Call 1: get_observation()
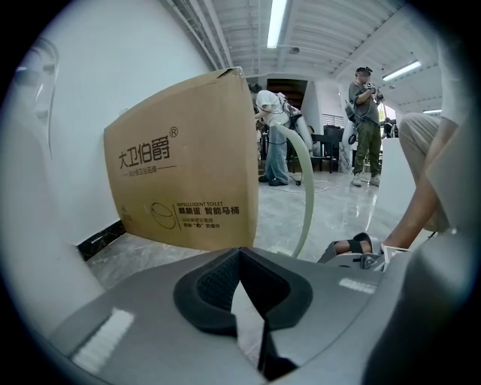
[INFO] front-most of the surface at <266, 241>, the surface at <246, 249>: The surface at <246, 249>
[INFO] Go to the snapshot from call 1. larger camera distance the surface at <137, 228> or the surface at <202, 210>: The surface at <137, 228>
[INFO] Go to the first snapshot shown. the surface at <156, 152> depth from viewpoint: 0.335 m
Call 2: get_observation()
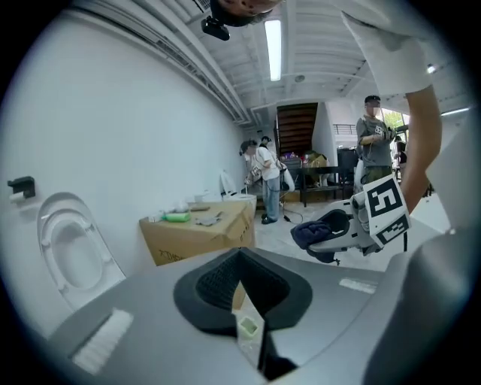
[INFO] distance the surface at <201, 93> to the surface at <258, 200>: 2.634 m
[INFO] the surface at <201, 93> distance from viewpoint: 1.611 m
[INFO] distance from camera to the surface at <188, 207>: 1.027 m
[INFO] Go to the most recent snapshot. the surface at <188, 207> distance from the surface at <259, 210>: 1.813 m
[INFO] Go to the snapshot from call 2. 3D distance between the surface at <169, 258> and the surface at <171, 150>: 1.060 m
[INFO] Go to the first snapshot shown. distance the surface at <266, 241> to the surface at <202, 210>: 0.314 m
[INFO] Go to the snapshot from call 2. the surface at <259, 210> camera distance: 2.567 m
